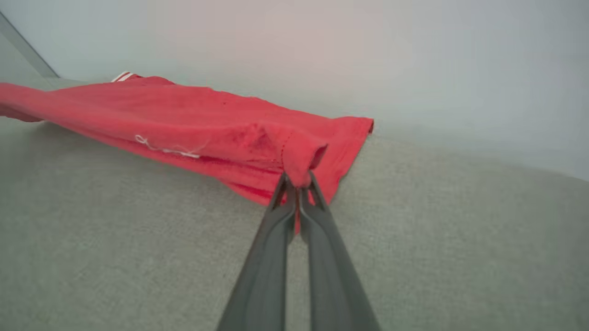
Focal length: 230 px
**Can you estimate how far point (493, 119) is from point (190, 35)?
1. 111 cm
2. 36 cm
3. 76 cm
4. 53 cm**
4

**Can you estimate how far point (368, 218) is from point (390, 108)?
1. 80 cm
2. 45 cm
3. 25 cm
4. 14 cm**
3

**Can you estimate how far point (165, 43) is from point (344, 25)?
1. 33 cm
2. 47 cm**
1

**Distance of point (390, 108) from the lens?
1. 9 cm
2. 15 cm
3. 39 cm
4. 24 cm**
3

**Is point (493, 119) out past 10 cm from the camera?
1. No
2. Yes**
2

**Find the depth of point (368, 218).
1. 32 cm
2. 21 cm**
2

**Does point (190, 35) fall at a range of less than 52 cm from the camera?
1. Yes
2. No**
1

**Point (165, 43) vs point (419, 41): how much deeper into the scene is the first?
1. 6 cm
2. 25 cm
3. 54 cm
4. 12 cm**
4

